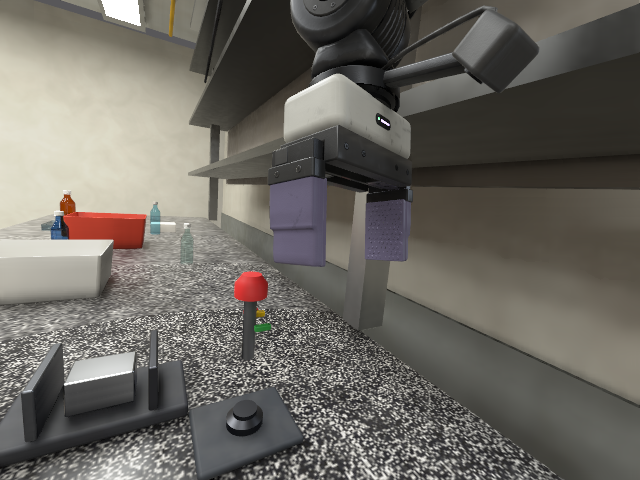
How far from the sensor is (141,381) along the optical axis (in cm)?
46.4

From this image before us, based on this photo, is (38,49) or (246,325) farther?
(38,49)

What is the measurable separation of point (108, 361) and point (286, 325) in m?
0.402

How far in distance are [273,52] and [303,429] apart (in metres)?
1.380

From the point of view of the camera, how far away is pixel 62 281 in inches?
30.52

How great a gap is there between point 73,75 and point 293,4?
5.286m

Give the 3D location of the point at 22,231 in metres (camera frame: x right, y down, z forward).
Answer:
(-1.739, -0.050, 1.654)

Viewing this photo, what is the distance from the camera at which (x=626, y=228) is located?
2.122 ft

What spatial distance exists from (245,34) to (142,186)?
4.099m

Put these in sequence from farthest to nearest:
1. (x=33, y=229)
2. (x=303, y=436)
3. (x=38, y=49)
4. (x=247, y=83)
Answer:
(x=38, y=49)
(x=33, y=229)
(x=247, y=83)
(x=303, y=436)

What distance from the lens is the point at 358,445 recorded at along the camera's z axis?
0.404 m

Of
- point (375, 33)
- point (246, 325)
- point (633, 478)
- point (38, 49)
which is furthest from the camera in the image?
point (38, 49)

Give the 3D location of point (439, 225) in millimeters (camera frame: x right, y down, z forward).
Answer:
(455, -55, 1078)

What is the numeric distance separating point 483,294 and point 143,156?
4916 millimetres

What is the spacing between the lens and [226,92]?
1797 mm

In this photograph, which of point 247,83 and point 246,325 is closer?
point 246,325

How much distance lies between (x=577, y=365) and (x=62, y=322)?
1276 millimetres

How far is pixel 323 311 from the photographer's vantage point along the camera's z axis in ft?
2.850

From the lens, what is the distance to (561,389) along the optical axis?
2.417 feet

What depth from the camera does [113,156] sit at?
4152 mm

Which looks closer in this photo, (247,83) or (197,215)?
(247,83)

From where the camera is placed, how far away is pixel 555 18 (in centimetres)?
51.6

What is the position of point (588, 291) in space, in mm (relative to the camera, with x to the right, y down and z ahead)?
(668, 128, 704)
